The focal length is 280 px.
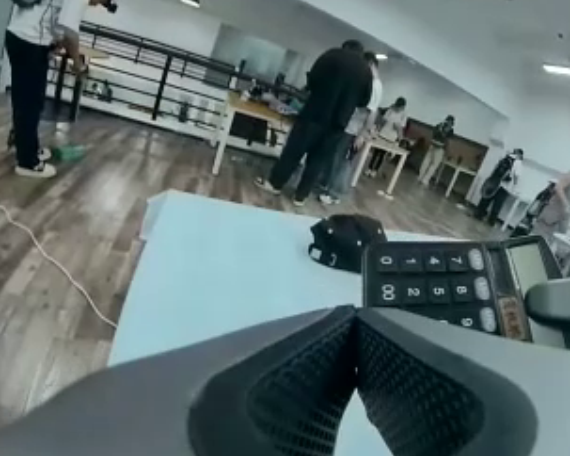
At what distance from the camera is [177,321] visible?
40.8 centimetres

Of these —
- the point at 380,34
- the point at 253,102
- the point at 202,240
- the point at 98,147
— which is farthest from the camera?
the point at 380,34

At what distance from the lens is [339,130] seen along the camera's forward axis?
238.0cm

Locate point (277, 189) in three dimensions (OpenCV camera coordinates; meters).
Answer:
(-0.079, -0.371, 2.783)

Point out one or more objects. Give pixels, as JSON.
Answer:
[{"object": "calculator", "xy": [463, 279]}]

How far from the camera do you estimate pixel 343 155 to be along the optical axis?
277.3cm

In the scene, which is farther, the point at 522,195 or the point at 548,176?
the point at 522,195

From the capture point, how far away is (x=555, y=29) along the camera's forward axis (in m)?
2.161

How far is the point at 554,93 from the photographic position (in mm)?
3323

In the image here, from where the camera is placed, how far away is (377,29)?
10.299ft

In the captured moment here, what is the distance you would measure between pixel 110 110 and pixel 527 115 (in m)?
6.894

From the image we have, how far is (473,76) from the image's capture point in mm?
3693

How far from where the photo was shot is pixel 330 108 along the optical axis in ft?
7.267

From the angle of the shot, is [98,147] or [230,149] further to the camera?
[230,149]

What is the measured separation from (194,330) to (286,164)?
2318 mm

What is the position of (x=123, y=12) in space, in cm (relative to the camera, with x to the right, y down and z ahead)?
(-395.3, -453.3, 511.9)

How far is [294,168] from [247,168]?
28.97 inches

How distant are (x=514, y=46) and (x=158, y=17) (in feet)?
24.490
